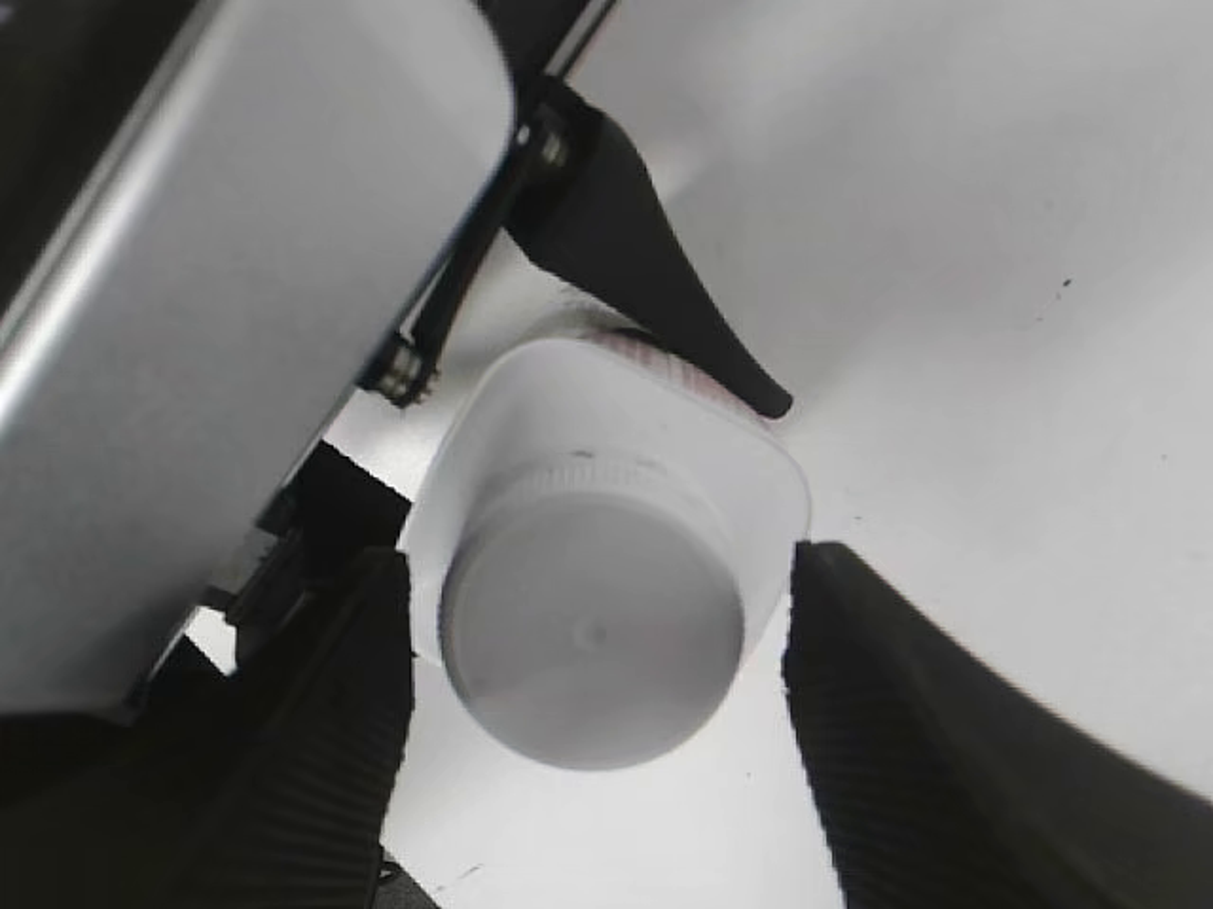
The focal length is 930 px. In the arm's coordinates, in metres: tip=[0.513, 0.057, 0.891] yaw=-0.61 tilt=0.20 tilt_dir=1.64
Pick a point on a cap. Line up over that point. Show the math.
Cap: pixel (586, 637)
Where the gripper would land: (601, 615)
Error right in the picture ≈ -0.001 m
Error up in the picture ≈ -0.003 m
Picture right, in the arm's axes = (cos(yaw), sin(yaw)) = (cos(-0.61), sin(-0.61)) = (0.820, -0.573)
Picture up, in the arm's axes = (-sin(yaw), cos(yaw)) = (0.573, 0.820)
Move = error right × picture right + error up × picture up = -0.001 × (0.820, -0.573) + (-0.003) × (0.573, 0.820) = (-0.003, -0.002) m
Goal = tip + move = (0.513, 0.057) + (-0.003, -0.002) = (0.510, 0.055) m
Length of the move = √((-0.003)² + (-0.002)²) = 0.004 m
Lined up already (within 0.02 m)? 0.004 < 0.02, so yes
